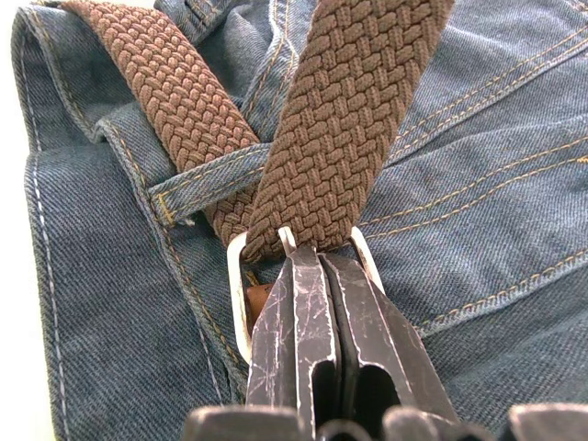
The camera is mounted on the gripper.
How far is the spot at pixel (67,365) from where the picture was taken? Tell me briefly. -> 4.0 inches or so.
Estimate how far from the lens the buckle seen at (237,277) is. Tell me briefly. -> 3.7 inches or so.
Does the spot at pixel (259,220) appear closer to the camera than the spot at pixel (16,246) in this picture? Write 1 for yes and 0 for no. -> 1
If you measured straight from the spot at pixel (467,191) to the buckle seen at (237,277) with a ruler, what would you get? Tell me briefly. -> Around 3.2 inches, point to point.
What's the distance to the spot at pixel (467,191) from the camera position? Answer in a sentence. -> Its depth is about 4.8 inches.
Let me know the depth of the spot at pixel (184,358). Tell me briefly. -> 4.0 inches from the camera.
